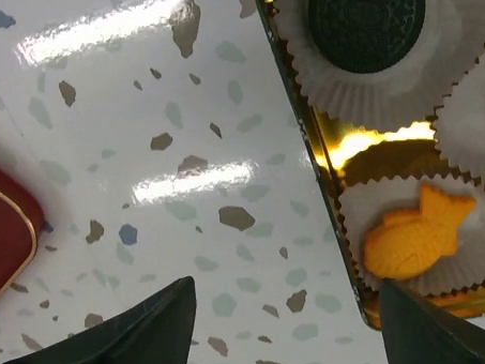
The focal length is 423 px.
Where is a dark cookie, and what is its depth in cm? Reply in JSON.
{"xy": [365, 17], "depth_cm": 16.4}
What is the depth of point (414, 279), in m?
0.22
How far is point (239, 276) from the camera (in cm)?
26.9
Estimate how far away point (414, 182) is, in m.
0.21
